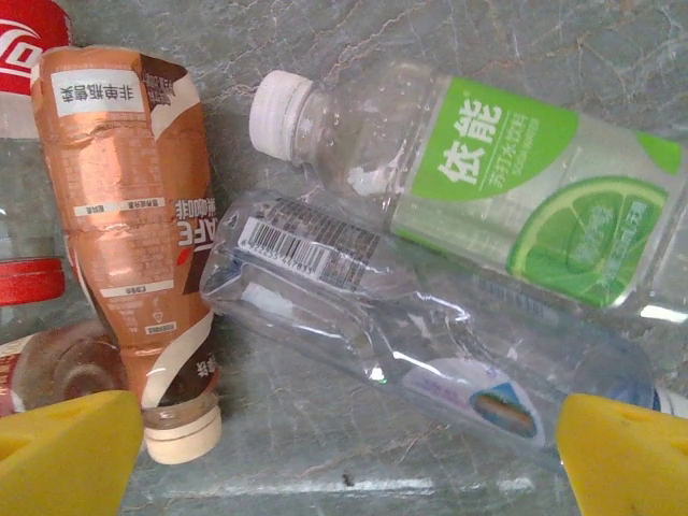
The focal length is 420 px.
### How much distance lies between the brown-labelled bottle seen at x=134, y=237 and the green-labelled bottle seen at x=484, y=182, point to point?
12.1 cm

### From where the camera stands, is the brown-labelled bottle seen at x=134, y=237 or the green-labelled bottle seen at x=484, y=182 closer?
the green-labelled bottle

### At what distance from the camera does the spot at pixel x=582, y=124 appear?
12.7 cm

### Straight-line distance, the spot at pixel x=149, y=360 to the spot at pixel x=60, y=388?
3.2 cm

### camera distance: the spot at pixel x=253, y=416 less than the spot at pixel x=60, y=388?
no

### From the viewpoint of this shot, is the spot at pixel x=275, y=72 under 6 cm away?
no

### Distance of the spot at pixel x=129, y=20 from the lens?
20.4 cm

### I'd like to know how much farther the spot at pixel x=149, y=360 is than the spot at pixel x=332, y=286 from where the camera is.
2.6 cm

